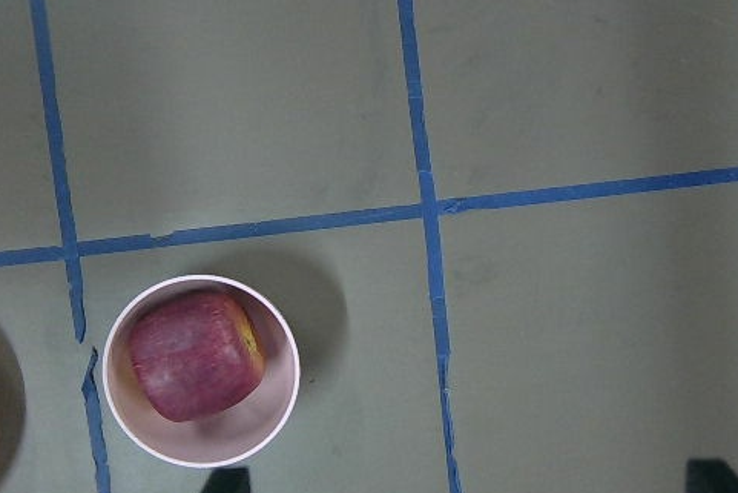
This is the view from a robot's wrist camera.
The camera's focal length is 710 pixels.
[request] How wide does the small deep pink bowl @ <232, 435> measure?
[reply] Just about 12.0 centimetres.
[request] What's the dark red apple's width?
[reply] About 7.3 centimetres, judging by the image.
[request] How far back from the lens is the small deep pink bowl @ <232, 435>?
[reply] The depth is 46.7 centimetres.
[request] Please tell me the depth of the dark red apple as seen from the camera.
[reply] Estimated at 42.8 centimetres.
